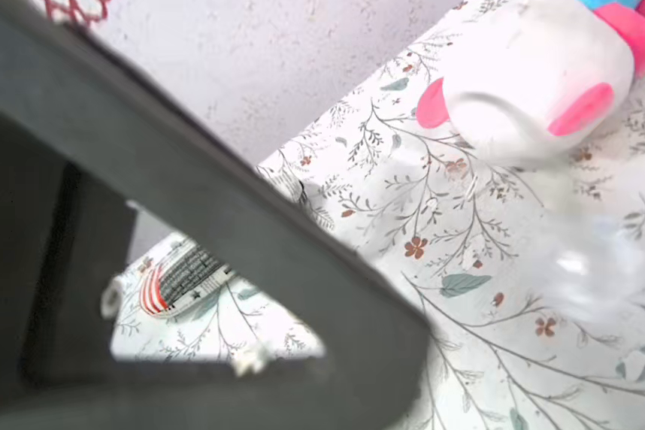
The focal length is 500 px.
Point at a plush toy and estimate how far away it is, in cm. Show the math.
Position in the image: (549, 60)
Opposite edges: (505, 5), (614, 106)
Size in pixels = √((614 - 505)² + (106 - 5)²) = 149 px
Actual size ≈ 9.7 cm
Depth = focal length · actual size / size in pixels = 500 · 9.7 / 149 = 32.6 cm
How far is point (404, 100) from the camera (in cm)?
48.1
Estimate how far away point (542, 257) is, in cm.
30.7
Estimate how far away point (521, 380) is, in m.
0.266
